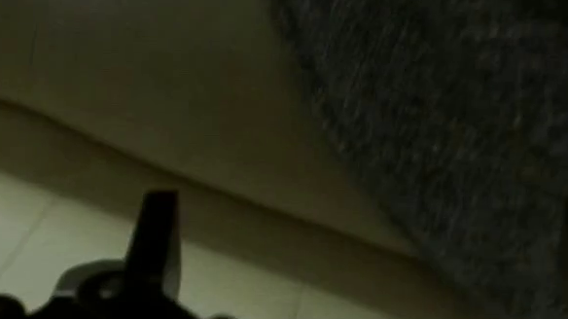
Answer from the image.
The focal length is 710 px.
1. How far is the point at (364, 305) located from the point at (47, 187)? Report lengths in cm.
20.6
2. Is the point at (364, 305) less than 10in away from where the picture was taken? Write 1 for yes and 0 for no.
0
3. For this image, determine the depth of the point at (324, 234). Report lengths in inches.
15.8
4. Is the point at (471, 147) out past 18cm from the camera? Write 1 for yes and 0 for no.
1
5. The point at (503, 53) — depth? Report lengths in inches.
9.4
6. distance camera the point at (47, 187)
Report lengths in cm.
43.6
